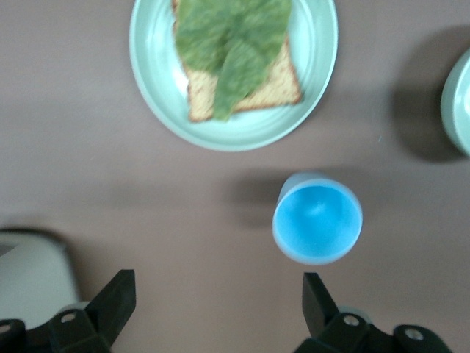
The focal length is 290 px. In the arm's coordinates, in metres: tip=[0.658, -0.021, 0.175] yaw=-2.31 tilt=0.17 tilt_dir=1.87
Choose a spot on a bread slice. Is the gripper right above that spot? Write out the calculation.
Bread slice: at (280, 90)
Going straight down, the gripper lands at: (241, 197)
Error right in the picture ~ 0.043 m
Error up in the picture ~ 0.119 m
Picture right, in the arm's axes = (cos(yaw), sin(yaw)) = (cos(-2.31), sin(-2.31)) = (-0.674, -0.739)
Picture up, in the arm's axes = (-sin(yaw), cos(yaw)) = (0.739, -0.674)
Move = error right * picture right + error up * picture up = 0.043 * (-0.674, -0.739) + 0.119 * (0.739, -0.674) = (0.059, -0.112) m
New position = tip + move = (0.658, -0.021) + (0.059, -0.112) = (0.717, -0.133) m
Length of the move = sqrt(0.059**2 + (-0.112)**2) = 0.127 m
Lined up (within 0.02 m)? 0.127 >= 0.02, so no
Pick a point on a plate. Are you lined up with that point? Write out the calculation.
Plate: at (158, 73)
Going straight down, the gripper lands at: (241, 197)
Error right in the picture ~ -0.081 m
Error up in the picture ~ 0.140 m
Picture right, in the arm's axes = (cos(yaw), sin(yaw)) = (cos(-2.31), sin(-2.31)) = (-0.674, -0.739)
Picture up, in the arm's axes = (-sin(yaw), cos(yaw)) = (0.739, -0.674)
Move = error right * picture right + error up * picture up = -0.081 * (-0.674, -0.739) + 0.140 * (0.739, -0.674) = (0.158, -0.035) m
New position = tip + move = (0.658, -0.021) + (0.158, -0.035) = (0.816, -0.056) m
Length of the move = sqrt(0.158**2 + (-0.035)**2) = 0.162 m
Lined up (within 0.02 m)? 0.162 >= 0.02, so no
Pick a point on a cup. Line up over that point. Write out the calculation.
Cup: at (317, 220)
Going straight down, the gripper lands at: (241, 197)
Error right in the picture ~ 0.087 m
Error up in the picture ~ -0.023 m
Picture right, in the arm's axes = (cos(yaw), sin(yaw)) = (cos(-2.31), sin(-2.31)) = (-0.674, -0.739)
Picture up, in the arm's axes = (-sin(yaw), cos(yaw)) = (0.739, -0.674)
Move = error right * picture right + error up * picture up = 0.087 * (-0.674, -0.739) + (-0.023) * (0.739, -0.674) = (-0.076, -0.049) m
New position = tip + move = (0.658, -0.021) + (-0.076, -0.049) = (0.582, -0.070) m
Length of the move = sqrt((-0.076)**2 + (-0.049)**2) = 0.090 m
Lined up before moving (within 0.02 m)? 0.090 >= 0.02, so no
